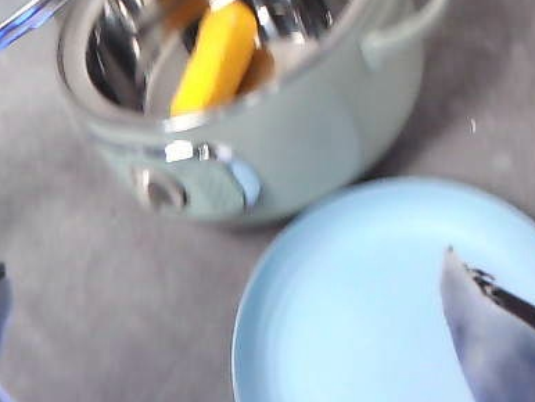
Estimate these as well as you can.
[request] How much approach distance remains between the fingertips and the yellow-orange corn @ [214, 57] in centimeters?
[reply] 33.2
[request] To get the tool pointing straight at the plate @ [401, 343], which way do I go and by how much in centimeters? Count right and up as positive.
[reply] [+9.9, -16.0]
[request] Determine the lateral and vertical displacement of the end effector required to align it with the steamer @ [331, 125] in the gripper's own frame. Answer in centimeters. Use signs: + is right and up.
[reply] [+6.0, -4.3]
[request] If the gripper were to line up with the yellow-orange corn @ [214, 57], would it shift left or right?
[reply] left
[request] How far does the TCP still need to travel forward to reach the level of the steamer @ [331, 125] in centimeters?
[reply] 23.8
